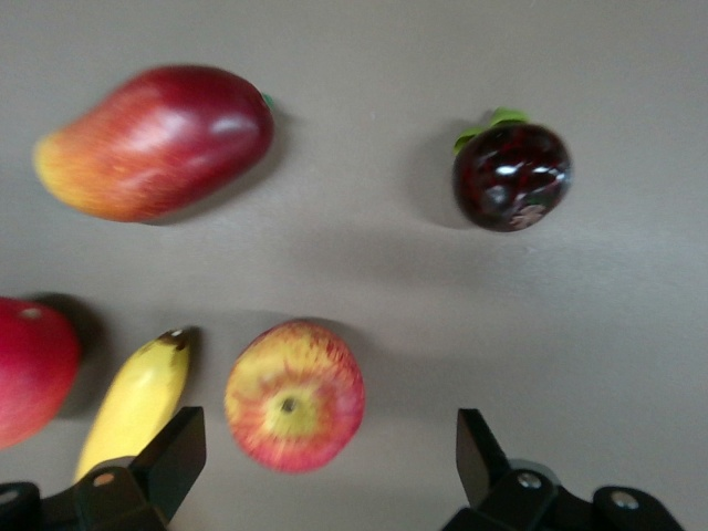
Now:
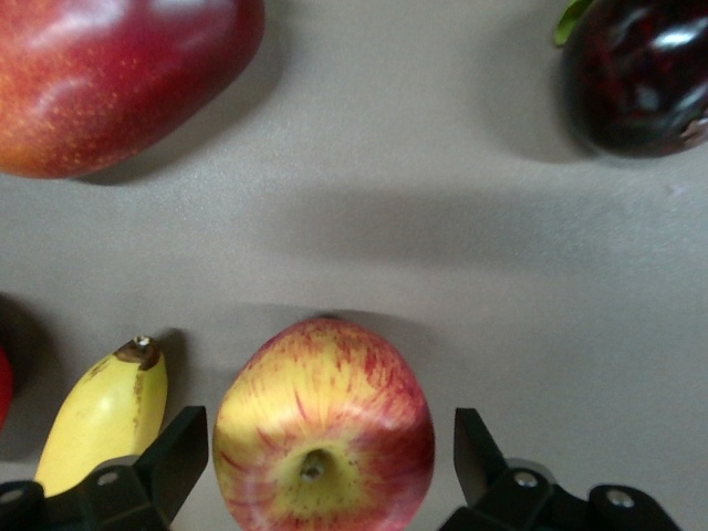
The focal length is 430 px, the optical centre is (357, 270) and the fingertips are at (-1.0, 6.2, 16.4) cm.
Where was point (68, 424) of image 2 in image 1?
[121, 386]
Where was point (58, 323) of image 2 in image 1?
[110, 318]
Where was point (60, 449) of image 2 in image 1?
[115, 403]
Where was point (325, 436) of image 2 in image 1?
[298, 386]
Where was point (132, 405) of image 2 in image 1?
[167, 374]
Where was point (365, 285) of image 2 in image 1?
[328, 301]
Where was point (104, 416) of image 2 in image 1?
[147, 381]
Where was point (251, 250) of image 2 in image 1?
[252, 274]
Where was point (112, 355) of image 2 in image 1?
[155, 340]
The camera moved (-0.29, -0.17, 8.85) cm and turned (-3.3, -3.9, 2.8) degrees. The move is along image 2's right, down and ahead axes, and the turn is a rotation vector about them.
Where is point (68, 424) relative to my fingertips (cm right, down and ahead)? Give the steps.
In image 1: (121, 386)
Lens distortion: small
Corrected for the turn = (121, 386) rotated by (3.3, 3.9, -2.8) degrees = (166, 367)
Disparity in x = 166 − 68 = 98 px
Pixels from centre = 166 − 357 = -191 px
Depth = (focal length × move right − pixels from centre × move ahead) ÷ disparity = (430 × (-0.29) − (-191) × 8.85) ÷ 98 = (-124.7 − (-1690.35)) ÷ 98 = 1565.65 ÷ 98 = 16.0 cm
Right of the camera ≈ -10.9 cm
Down from the camera ≈ 5.8 cm
From the fingertips = (right, down, depth) − fingertips = (-10.9, 5.8, 16.0) − (-1.0, 6.2, 16.4) = (-9.9, -0.4, -0.4) cm
Would closing now pinch that exact spot? no
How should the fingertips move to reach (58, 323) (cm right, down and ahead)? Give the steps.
In image 1: (110, 318)
Lens distortion: small
Corrected for the turn = (110, 318) rotated by (3.3, 3.9, -2.8) degrees = (151, 303)
Disparity in x = 151 − 58 = 93 px
Pixels from centre = 151 − 357 = -206 px
Depth = (focal length × move right − pixels from centre × move ahead) ÷ disparity = (430 × (-0.29) − (-206) × 8.85) ÷ 93 = (-124.7 − (-1823.1)) ÷ 93 = 1698.4 ÷ 93 = 18.3 cm
Right of the camera ≈ -12.9 cm
Down from the camera ≈ 2.3 cm
From the fingertips = (right, down, depth) − fingertips = (-12.9, 2.3, 18.3) − (-1.0, 6.2, 16.4) = (-11.9, -3.9, 1.9) cm
Would closing now pinch that exact spot? no
